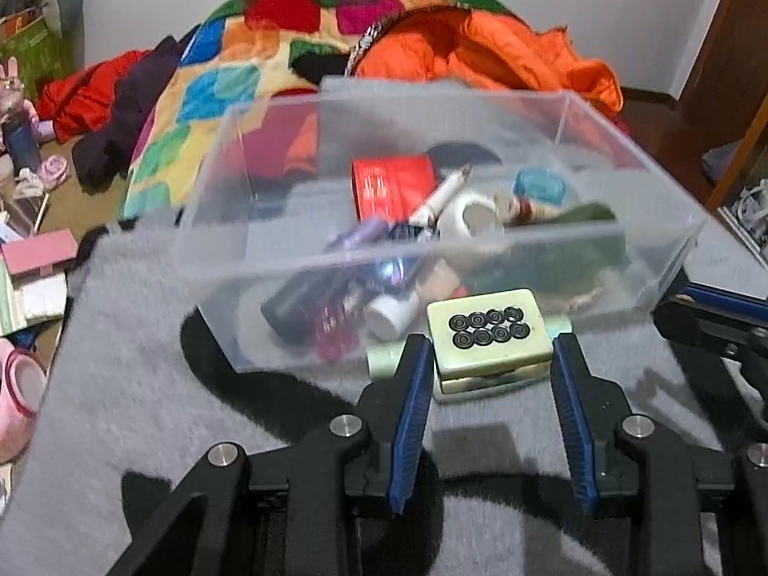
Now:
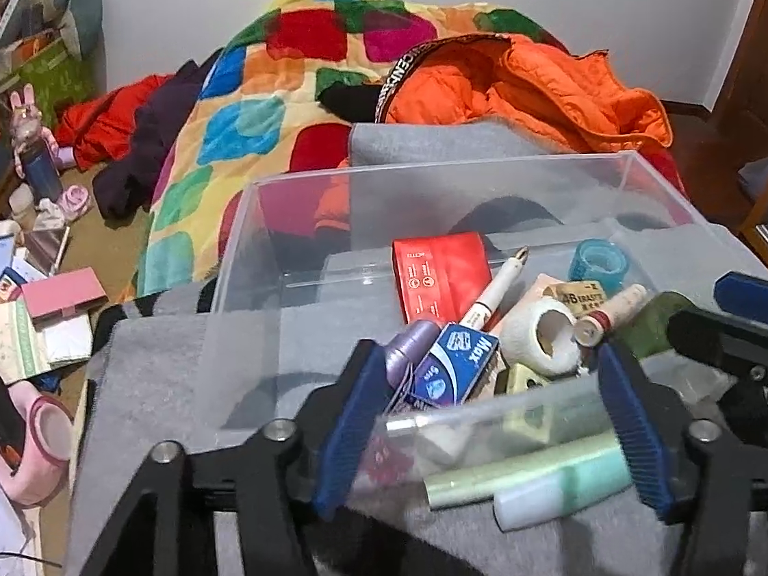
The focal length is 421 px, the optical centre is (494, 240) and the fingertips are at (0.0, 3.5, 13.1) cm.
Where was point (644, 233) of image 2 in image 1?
[586, 171]
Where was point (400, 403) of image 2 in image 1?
[352, 283]
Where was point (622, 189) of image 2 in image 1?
[563, 128]
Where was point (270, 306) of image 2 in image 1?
[240, 220]
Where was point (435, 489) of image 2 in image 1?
[375, 358]
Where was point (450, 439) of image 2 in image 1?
[395, 312]
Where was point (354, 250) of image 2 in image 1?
[319, 181]
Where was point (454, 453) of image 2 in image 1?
[397, 325]
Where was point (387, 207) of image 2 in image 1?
[351, 148]
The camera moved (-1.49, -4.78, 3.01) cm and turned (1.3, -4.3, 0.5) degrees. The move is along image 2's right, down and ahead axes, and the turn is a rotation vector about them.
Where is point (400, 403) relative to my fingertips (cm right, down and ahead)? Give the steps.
Same point in image 1: (352, 283)
Lens distortion: too large to triangulate
Depth ≈ 17.9 cm
Right of the camera ≈ -4.3 cm
Down from the camera ≈ 7.4 cm
From the fingertips = (right, down, depth) - fingertips = (-4.3, 7.4, 17.9) - (0.0, 3.5, 13.1) = (-4.3, 3.9, 4.8) cm
Between the fingers? no
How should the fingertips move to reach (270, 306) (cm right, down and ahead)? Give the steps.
Same point in image 1: (240, 220)
Lens distortion: too large to triangulate
Depth ≈ 21.4 cm
Right of the camera ≈ -12.8 cm
Down from the camera ≈ 3.7 cm
From the fingertips = (right, down, depth) - fingertips = (-12.8, 3.7, 21.4) - (0.0, 3.5, 13.1) = (-12.8, 0.2, 8.3) cm
Between the fingers? no
